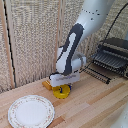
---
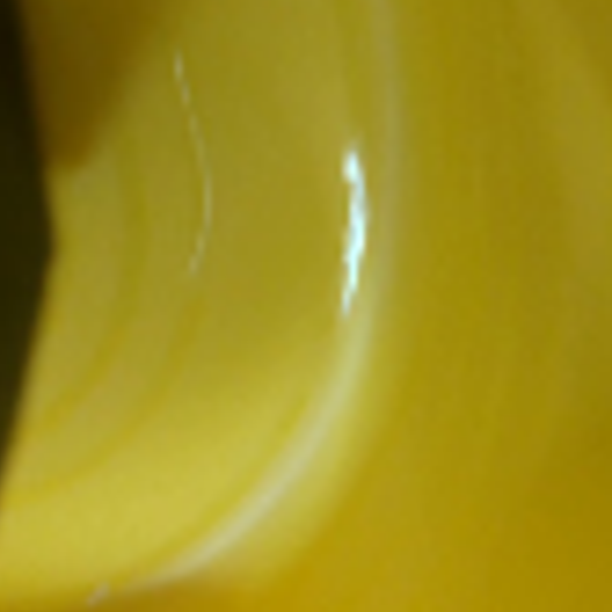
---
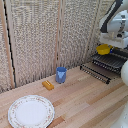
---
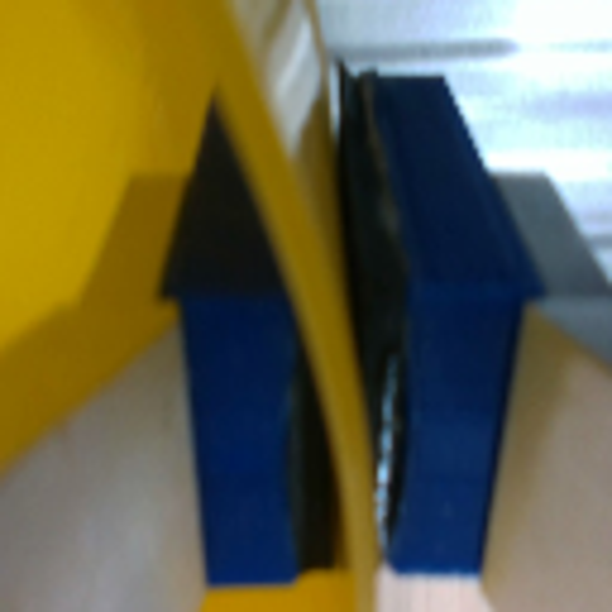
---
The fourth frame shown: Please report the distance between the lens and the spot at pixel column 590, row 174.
0.143 m
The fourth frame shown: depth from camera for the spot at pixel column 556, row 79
0.134 m
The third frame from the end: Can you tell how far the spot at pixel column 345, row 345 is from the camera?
0.080 m
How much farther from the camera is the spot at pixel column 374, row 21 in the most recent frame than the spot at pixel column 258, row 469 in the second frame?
0.044 m
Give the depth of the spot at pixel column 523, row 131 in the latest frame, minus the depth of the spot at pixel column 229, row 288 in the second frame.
0.059 m
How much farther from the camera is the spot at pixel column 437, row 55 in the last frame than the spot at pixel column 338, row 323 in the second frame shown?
0.051 m
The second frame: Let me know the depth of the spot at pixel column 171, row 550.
0.087 m
